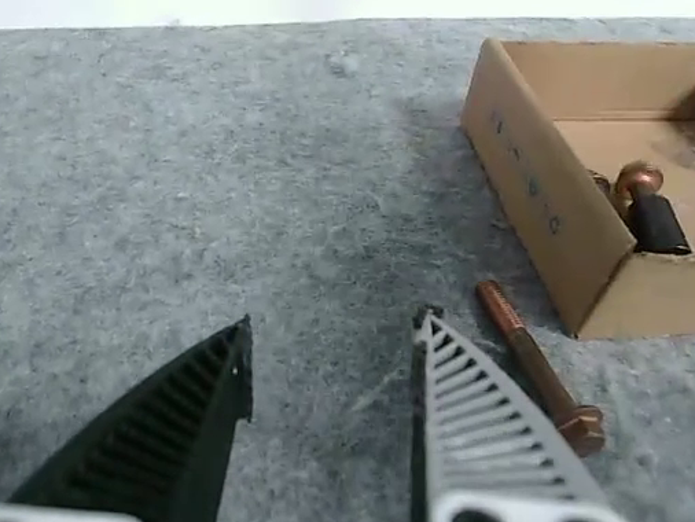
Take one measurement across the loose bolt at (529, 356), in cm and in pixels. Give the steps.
Real size ≈ 7.5 cm
Edge pixels: (476, 288), (600, 447)
Apparent size = √((600 - 476)² + (447 - 288)²) = 202 px
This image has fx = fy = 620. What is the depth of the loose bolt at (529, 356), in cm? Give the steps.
Depth = focal length · real size / apparent size = 620 · 7.5 / 202 = 23.0 cm
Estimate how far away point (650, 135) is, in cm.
36.0
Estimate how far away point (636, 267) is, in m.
0.212
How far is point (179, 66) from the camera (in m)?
0.404
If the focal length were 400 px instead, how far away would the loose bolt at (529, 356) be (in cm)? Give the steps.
Depth = focal length · real size / apparent size = 400 · 7.5 / 202 = 14.9 cm
